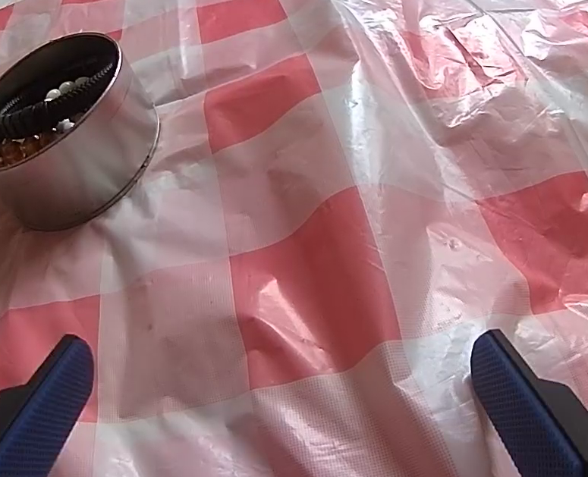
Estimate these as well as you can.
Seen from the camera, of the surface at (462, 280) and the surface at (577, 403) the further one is the surface at (462, 280).
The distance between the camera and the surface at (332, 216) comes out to 15.5 cm.
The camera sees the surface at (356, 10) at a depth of 23.7 cm.
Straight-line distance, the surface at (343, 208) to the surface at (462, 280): 4.6 cm.
